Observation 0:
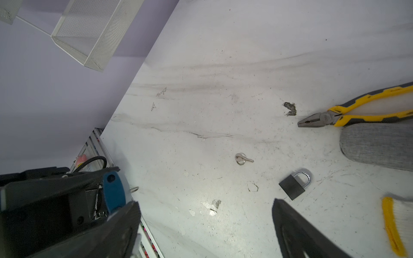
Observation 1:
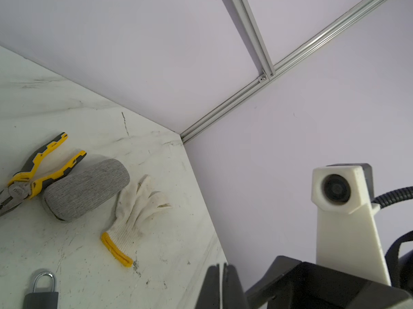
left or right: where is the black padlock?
Left.
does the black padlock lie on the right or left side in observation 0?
Right.
